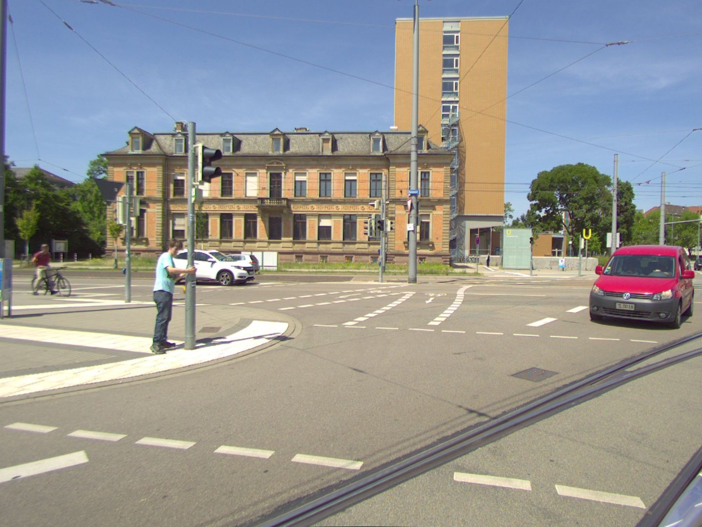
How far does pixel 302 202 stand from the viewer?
146 ft

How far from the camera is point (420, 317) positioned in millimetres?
10544

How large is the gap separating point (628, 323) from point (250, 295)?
11.7 meters

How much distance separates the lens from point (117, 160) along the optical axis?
45937 mm

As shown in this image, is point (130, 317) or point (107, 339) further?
point (130, 317)

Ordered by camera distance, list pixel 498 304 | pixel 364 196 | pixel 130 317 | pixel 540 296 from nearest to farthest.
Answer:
pixel 130 317 < pixel 498 304 < pixel 540 296 < pixel 364 196

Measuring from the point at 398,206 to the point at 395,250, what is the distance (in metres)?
4.16

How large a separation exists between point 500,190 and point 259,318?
213 feet

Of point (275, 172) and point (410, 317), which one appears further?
point (275, 172)

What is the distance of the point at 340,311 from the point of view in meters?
11.8

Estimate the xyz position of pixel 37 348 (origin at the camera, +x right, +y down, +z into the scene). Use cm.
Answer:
(-475, 125, 677)

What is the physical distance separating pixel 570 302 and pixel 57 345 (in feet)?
42.0

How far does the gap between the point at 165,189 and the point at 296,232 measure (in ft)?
46.8

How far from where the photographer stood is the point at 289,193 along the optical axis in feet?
147

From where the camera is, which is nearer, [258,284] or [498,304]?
[498,304]

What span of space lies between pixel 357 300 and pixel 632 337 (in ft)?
26.4

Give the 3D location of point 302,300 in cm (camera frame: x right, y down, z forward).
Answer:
(-158, 117, 1440)

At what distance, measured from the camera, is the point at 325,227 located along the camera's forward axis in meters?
50.8

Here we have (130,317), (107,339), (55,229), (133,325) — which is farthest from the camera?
(55,229)

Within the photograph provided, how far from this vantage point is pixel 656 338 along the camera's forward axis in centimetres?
788

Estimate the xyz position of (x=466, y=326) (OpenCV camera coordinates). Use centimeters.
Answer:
(243, 129, 913)

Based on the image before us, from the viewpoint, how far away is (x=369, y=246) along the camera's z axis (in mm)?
44079

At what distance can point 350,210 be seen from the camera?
44.1 m
